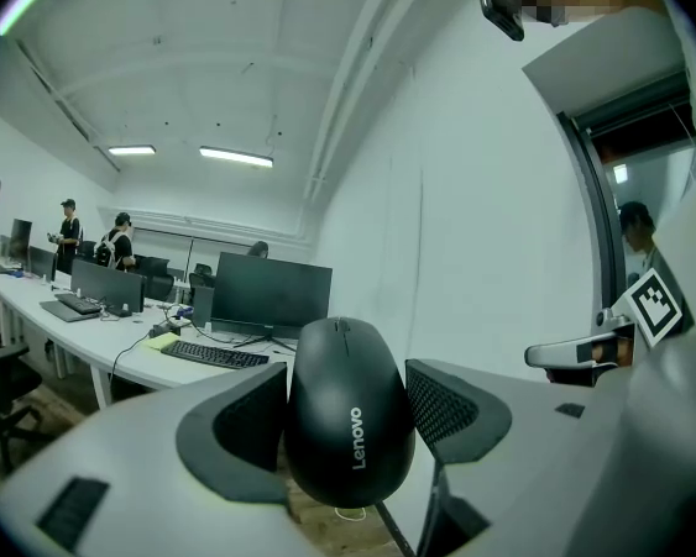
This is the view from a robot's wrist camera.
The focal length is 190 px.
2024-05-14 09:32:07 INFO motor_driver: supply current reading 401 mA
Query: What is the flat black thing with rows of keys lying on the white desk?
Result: A computer keyboard.
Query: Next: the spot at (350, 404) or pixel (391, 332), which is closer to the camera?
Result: The spot at (350, 404)
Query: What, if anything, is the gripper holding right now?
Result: It is holding a black Lenovo computer mouse between its jaws.
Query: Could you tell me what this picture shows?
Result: A gripper holds up a black computer mouse in a white-walled office with a long desk of monitors and keyboards, and a few people in the background.
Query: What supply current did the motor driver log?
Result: 401 mA
